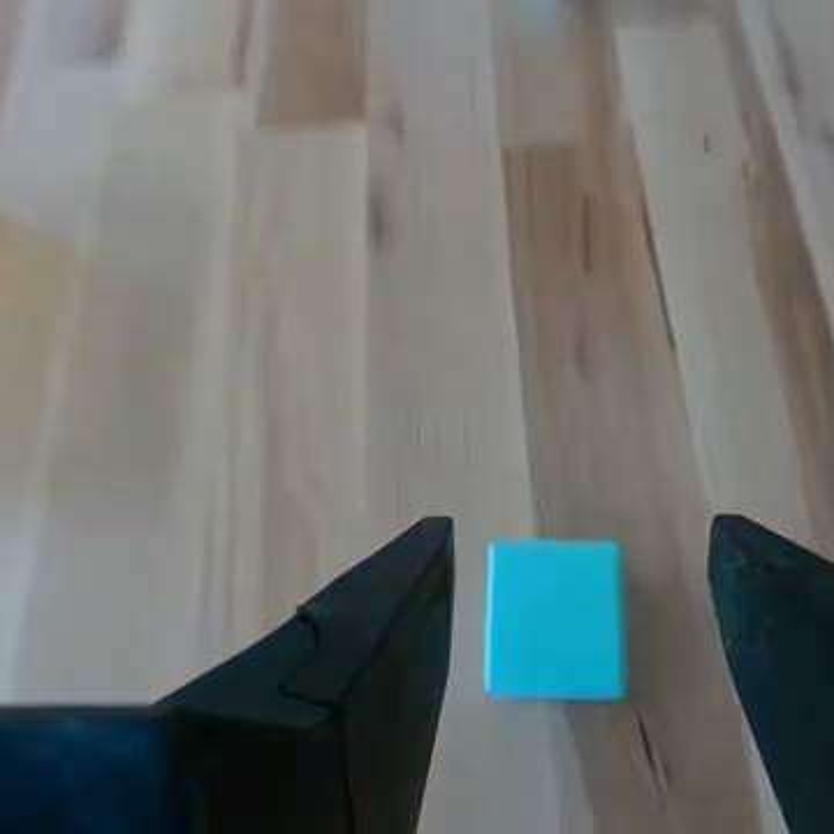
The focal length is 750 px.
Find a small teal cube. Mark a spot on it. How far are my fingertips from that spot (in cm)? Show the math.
Where the fingertips would meet: pixel (593, 555), depth ≈ 11.0 cm
Small teal cube: pixel (557, 605), depth ≈ 15.8 cm
Forward = object depth - fingertip depth = 15.8 - 11.0 = 4.8 cm
Right of the fingertips ≈ -0.3 cm
Down from the fingertips ≈ 1.9 cm
Straight-line distance = √(forward² + right² + down²) = √(4.8² + (-0.3)² + 1.9²) = 5.2 cm
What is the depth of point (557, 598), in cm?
15.9
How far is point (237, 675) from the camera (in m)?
0.06
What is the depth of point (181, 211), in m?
0.25
